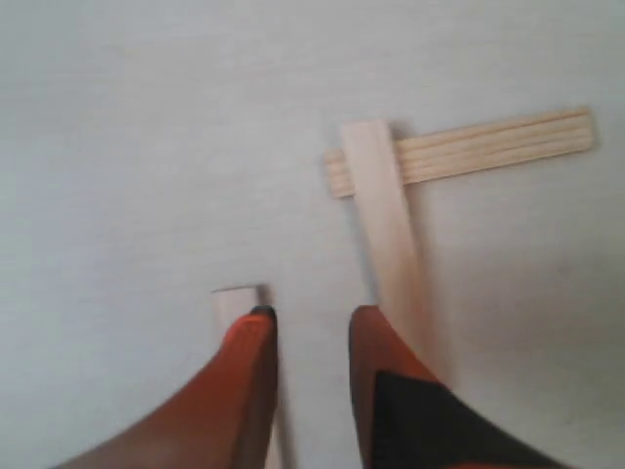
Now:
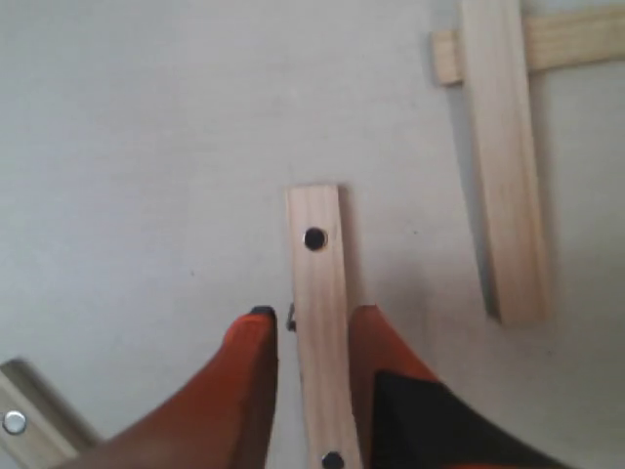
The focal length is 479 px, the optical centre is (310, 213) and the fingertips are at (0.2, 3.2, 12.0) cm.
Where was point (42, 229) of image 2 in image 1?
out of view
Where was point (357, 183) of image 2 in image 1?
[273, 284]
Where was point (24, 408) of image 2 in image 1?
out of view
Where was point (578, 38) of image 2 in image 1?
[442, 156]
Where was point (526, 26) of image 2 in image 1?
[398, 147]
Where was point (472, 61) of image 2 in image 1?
[355, 176]
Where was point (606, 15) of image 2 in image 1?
[464, 137]
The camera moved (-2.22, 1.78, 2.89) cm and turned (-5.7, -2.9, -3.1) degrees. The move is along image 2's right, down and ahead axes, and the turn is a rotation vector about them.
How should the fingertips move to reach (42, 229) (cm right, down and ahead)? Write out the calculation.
Same point in image 1: out of view, so can't triangulate
Depth by eye: about 16.0 cm
Right of the camera: about -8.8 cm
Down from the camera: about 0.5 cm
From the fingertips = (right, down, depth) - fingertips = (-8.8, 0.5, 16.0) - (0.2, 3.2, 12.0) = (-9.0, -2.7, 4.0) cm
Between the fingers? no
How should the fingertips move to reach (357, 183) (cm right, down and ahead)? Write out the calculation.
Same point in image 1: (273, 284)
Lens distortion: small
Without the rotation = (273, 284) rotated by (5.7, 2.9, 3.1) degrees = (295, 234)
Shift in x = 295 - 357 = -62 px
Pixels from centre = 295 - 310 = -15 px
Depth = (focal length * move right - pixels from centre * move ahead) / shift = (479 * (-2.22) - (-15) * 2.89) / (-62) = (-1063.38 - (-43.35)) / (-62) = -1020.03 / (-62) = 16.5 cm
Right of the camera = (x - centre x) * depth / focal length = (357 - 310) * 16.5 / 479 = 1.6 cm
Down from the camera = (y - centre y) * depth / focal length = (183 - 213) * 16.5 / 479 = -1.0 cm
From the fingertips = (right, down, depth) - fingertips = (1.6, -1.0, 16.5) - (0.2, 3.2, 12.0) = (1.4, -4.2, 4.5) cm
Between the fingers? no
